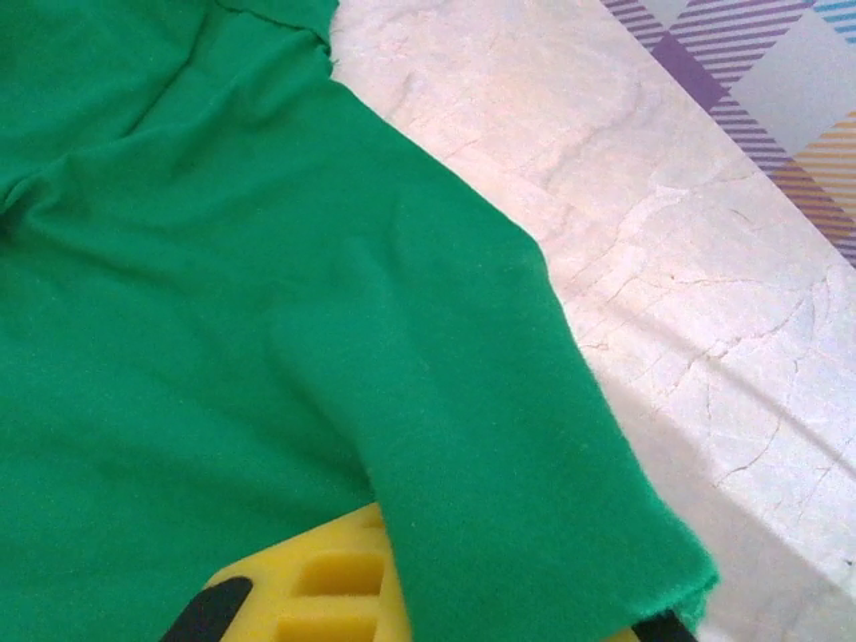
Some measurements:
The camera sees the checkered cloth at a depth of 18.4 inches.
